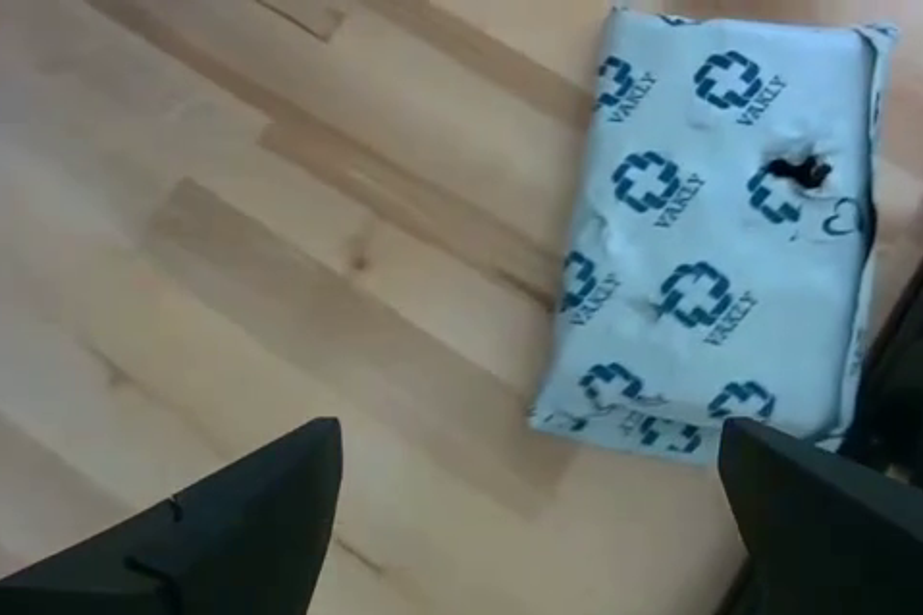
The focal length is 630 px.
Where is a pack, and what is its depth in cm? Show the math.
Pixel: (713, 270)
Edges: (572, 210), (869, 256)
Size in pixels = √((869 - 572)² + (256 - 210)²) = 301 px
Physical size ≈ 11.0 cm
Depth = focal length · physical size / size in pixels = 630 · 11.0 / 301 = 23.0 cm
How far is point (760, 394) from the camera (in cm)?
22.8
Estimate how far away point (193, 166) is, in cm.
28.8
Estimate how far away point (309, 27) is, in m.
0.29
